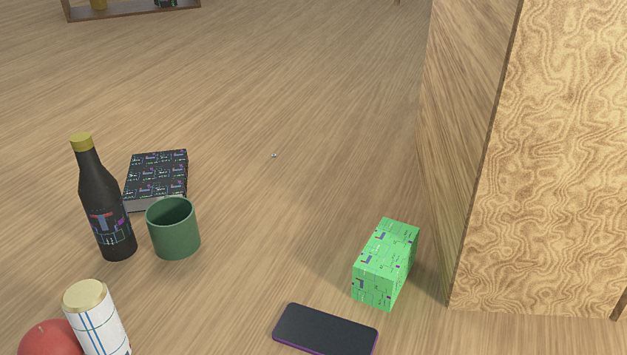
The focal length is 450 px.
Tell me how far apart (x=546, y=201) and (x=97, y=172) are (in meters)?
0.636

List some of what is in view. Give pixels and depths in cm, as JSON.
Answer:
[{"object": "phone", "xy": [323, 332], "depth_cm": 64.8}, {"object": "can", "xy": [95, 319], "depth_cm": 54.7}, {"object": "box", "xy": [384, 264], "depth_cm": 66.8}, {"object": "book", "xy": [155, 178], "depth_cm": 92.5}]

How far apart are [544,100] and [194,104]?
0.990m

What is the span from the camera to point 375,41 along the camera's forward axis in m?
1.697

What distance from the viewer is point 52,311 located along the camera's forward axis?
27.31 inches

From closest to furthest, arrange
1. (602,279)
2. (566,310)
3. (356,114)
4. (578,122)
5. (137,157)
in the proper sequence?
(578,122)
(602,279)
(566,310)
(137,157)
(356,114)

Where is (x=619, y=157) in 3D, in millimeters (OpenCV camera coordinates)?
(349, -23, 515)

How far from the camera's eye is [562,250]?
0.603 metres

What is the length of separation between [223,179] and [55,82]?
0.810 meters

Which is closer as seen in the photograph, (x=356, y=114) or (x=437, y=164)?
(x=437, y=164)

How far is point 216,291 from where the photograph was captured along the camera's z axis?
0.723 m

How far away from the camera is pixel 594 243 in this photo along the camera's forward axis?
0.591 meters

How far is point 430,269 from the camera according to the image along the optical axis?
0.756 meters

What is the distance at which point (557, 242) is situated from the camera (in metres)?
0.596

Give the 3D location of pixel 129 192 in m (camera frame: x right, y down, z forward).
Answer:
(-0.362, 0.030, 0.887)

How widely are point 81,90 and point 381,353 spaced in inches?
46.93

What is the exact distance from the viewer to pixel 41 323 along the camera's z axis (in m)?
0.593

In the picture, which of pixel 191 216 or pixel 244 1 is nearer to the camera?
pixel 191 216
